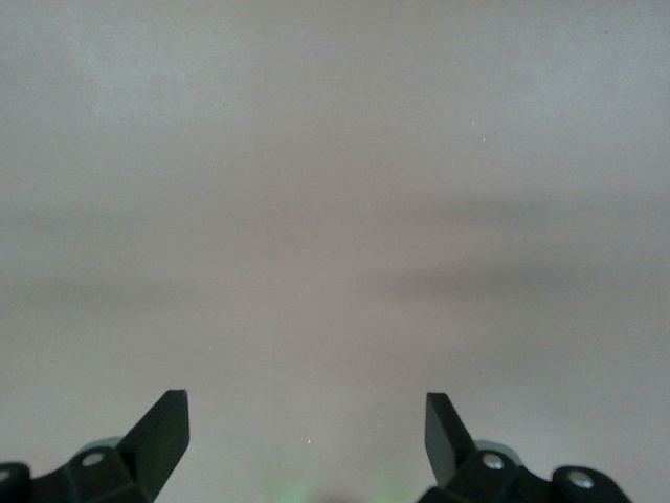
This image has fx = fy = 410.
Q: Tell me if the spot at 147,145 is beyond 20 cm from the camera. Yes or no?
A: yes
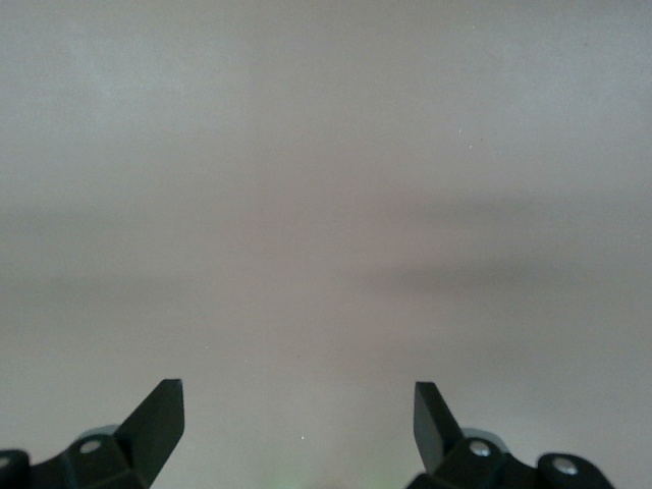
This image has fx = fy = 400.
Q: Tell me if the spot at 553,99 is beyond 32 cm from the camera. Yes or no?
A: yes
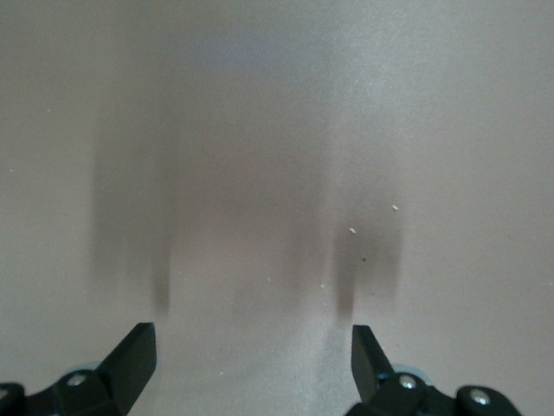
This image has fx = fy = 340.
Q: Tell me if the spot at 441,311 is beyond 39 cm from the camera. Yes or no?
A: no
